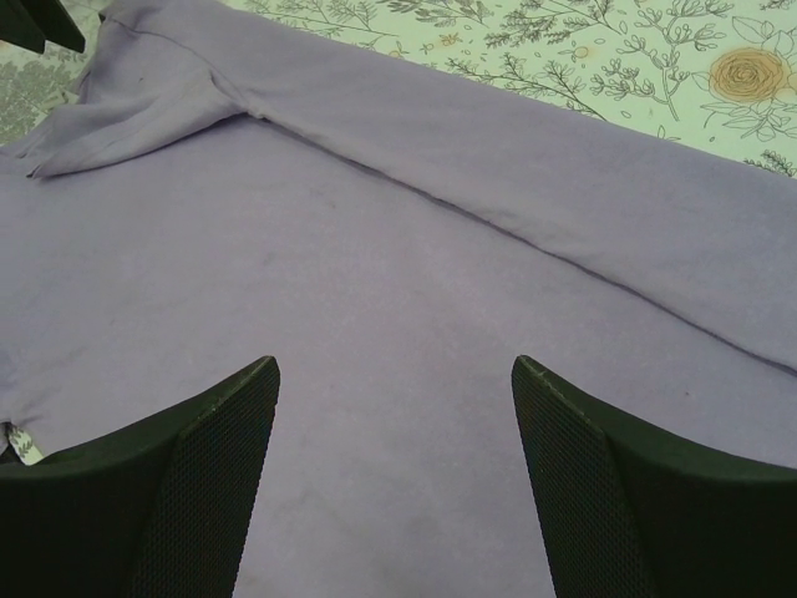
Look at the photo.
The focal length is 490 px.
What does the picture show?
A greyish-purple cloth with a folded edge lies on a pale surface with a botanical pattern, with dark gripper fingers in view.
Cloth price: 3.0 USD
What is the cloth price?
The cloth price is 3.0 USD.
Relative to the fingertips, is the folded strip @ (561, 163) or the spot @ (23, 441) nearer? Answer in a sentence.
Of the folded strip @ (561, 163) and the spot @ (23, 441), the one the claw is nearest to is the folded strip.
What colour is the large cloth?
The large cloth is greyish purple.
